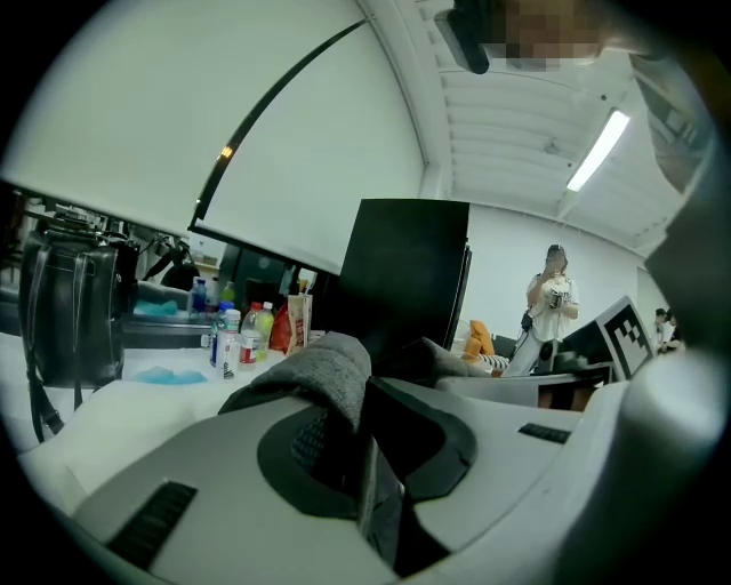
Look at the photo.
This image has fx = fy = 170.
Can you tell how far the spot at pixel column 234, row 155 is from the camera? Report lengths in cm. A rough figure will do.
35 cm
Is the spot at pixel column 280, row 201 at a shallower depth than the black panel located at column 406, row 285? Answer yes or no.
no
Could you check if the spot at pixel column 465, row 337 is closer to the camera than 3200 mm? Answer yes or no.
yes
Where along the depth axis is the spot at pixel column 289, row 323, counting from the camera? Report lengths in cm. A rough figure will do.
66 cm
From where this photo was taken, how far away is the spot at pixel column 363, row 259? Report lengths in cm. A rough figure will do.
51 cm
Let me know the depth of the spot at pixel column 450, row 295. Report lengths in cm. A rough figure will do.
40 cm
